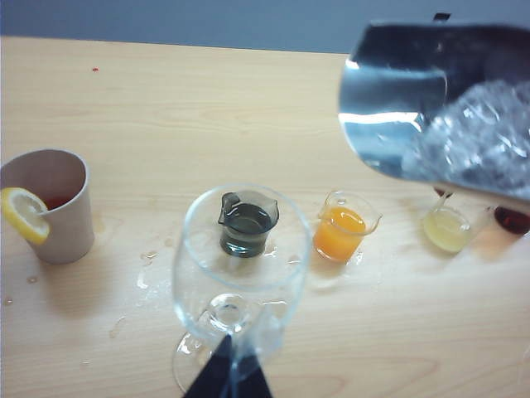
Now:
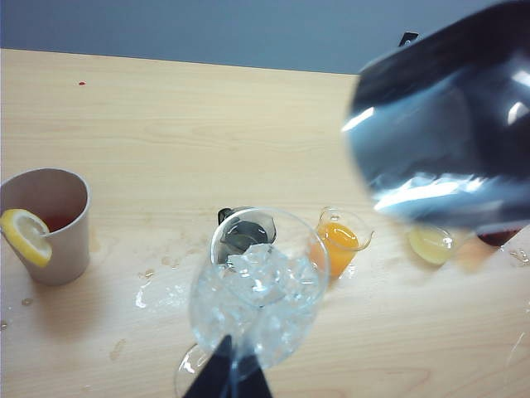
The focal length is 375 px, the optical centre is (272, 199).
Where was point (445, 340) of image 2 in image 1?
[456, 330]
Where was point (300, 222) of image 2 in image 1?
[307, 207]
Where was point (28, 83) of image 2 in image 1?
[43, 69]
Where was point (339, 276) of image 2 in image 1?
[345, 262]
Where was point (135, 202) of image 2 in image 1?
[141, 185]
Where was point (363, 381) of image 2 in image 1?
[365, 369]
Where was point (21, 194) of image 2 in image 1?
[23, 174]
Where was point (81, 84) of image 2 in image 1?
[94, 70]
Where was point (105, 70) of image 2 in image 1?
[118, 55]
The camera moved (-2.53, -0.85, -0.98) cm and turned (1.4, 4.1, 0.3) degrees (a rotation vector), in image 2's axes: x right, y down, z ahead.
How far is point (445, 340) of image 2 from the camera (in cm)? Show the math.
Same point in image 1: (456, 330)
Lens distortion: small
Without the rotation = (456, 330) rotated by (-1.4, -4.1, -0.3) degrees = (426, 335)
Parallax in x = 426 − 445 = -19 px
Pixels from centre = 426 − 272 = 154 px
Depth = (focal length × move right − pixels from centre × move ahead) ÷ parallax = (375 × (-2.53) − 154 × (-0.98)) ÷ (-19) = (-948.75 − (-150.92)) ÷ (-19) = -797.83 ÷ (-19) = 42.0 cm
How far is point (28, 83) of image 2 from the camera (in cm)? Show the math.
Same point in image 1: (43, 69)
Lens distortion: small
Without the rotation = (43, 69) rotated by (-1.4, -4.1, -0.3) degrees = (6, 75)
Parallax in x = 6 − 28 = -22 px
Pixels from centre = 6 − 272 = -266 px
Depth = (focal length × move right − pixels from centre × move ahead) ÷ parallax = (375 × (-2.53) − (-266) × (-0.98)) ÷ (-22) = (-948.75 − 260.68) ÷ (-22) = -1209.43 ÷ (-22) = 55.0 cm
